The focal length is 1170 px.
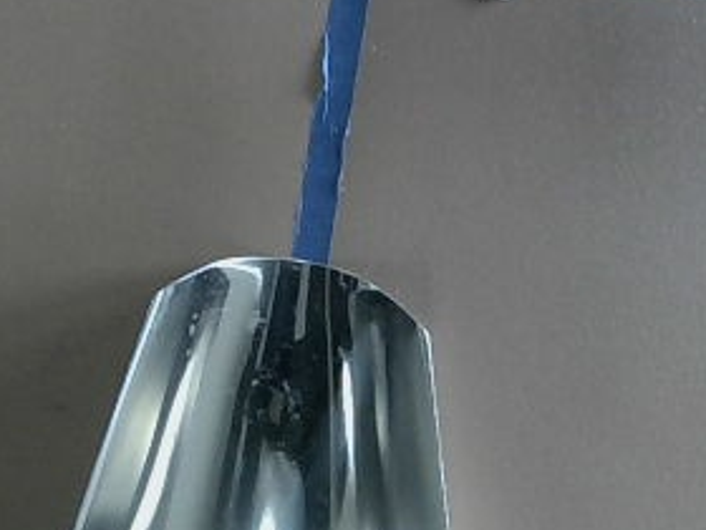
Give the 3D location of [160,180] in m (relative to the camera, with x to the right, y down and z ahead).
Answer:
(-0.052, -0.023, 0.308)

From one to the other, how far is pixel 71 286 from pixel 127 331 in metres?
0.02

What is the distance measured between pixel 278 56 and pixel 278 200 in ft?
0.12

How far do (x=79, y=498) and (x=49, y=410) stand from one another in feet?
0.08

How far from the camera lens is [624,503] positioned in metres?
0.31

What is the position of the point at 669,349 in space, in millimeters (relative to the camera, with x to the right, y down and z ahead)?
(82, 22, 314)

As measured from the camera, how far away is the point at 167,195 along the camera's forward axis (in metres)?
0.31

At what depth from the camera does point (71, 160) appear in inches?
12.11

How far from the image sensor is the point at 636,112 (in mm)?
312

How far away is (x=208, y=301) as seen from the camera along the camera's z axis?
0.30m

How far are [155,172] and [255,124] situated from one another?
1.17 inches

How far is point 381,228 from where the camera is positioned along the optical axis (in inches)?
12.24

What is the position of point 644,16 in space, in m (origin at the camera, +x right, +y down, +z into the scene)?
(0.076, -0.065, 0.312)

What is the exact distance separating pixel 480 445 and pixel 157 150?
0.382ft

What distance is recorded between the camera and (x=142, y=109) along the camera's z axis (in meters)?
0.31

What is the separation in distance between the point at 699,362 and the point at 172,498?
0.14 m

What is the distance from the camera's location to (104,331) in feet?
1.01

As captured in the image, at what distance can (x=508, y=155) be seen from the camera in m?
0.31
